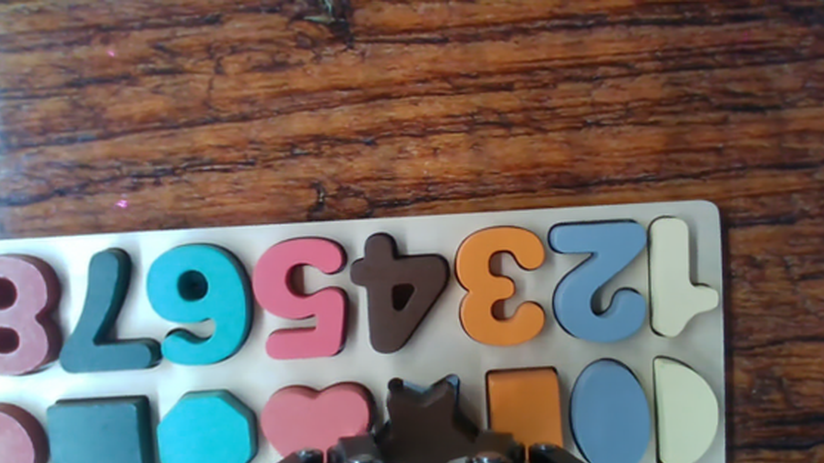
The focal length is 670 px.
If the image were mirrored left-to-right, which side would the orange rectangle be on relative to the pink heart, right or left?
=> left
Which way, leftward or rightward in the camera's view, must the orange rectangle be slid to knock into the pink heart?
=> leftward
